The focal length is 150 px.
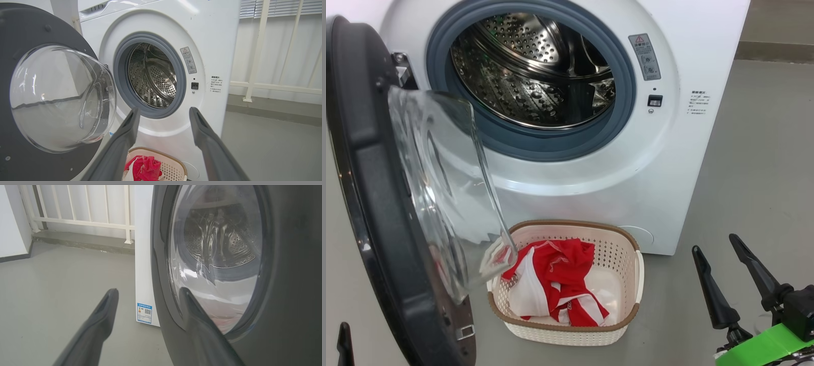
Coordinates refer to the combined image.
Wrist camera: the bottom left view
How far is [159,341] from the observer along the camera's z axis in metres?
0.65

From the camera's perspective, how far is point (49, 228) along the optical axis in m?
1.44

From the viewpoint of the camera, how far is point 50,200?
128.1cm

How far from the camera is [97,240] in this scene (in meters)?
1.34

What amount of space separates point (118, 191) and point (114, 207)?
0.12 metres

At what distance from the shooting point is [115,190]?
1170 millimetres

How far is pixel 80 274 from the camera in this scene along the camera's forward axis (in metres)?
0.95

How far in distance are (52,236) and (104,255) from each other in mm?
554

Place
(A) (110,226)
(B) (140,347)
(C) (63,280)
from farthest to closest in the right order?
1. (A) (110,226)
2. (C) (63,280)
3. (B) (140,347)

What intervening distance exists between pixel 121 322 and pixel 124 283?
1.016 feet

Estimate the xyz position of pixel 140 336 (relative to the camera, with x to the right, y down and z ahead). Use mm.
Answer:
(-89, 263, 654)

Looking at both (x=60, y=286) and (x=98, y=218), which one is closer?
(x=60, y=286)

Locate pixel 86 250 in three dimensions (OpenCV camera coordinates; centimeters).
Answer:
(-63.9, -21.6, 125.9)

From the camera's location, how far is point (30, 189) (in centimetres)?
121.0

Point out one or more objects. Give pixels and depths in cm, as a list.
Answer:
- white railing (85, 195): 122.1 cm

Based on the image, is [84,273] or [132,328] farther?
[84,273]

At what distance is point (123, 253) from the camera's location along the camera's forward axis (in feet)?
4.28

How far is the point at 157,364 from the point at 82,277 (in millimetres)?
679
